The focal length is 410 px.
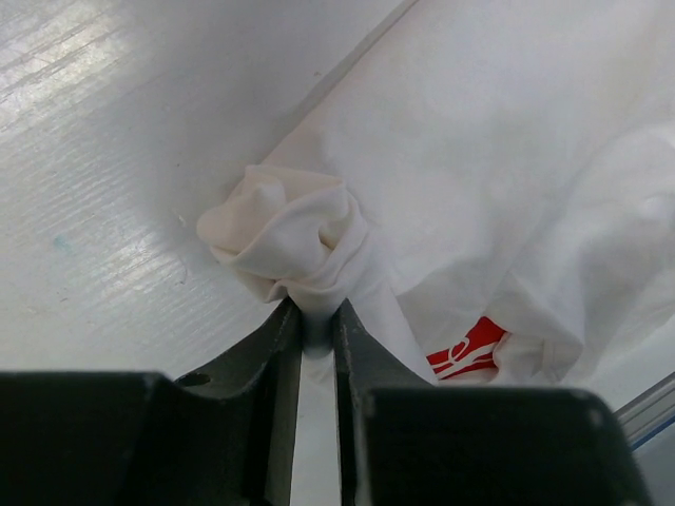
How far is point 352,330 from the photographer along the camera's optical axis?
107mm

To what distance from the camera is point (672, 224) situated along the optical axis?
8.76 inches

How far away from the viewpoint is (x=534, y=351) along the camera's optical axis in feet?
0.799

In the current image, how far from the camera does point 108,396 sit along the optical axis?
0.033 meters

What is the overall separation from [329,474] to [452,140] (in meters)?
0.207

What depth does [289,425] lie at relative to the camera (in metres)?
0.103

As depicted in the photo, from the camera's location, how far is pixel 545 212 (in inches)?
7.73

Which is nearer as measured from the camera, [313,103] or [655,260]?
[313,103]

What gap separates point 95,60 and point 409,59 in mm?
101

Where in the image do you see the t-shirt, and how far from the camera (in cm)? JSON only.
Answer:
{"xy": [506, 158], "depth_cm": 17.8}

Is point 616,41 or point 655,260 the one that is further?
point 655,260

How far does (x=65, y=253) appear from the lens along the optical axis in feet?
0.459

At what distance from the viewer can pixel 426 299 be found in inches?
7.75

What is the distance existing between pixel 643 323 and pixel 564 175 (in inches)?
5.64

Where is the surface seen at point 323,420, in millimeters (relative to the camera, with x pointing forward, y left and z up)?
(226, 7, -90)

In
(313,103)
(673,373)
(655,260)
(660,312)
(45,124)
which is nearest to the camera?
(45,124)

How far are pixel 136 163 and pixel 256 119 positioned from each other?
42 millimetres

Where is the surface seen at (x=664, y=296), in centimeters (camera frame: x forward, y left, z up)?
(25.0, -20.2, -2.5)
